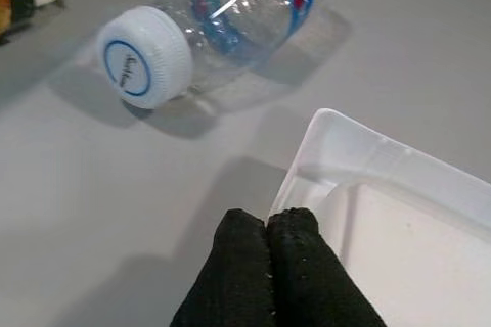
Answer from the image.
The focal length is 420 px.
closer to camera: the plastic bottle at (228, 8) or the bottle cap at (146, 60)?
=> The bottle cap
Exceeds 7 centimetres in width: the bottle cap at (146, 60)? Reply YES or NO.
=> NO
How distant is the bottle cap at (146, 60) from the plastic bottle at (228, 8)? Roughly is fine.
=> 5 centimetres
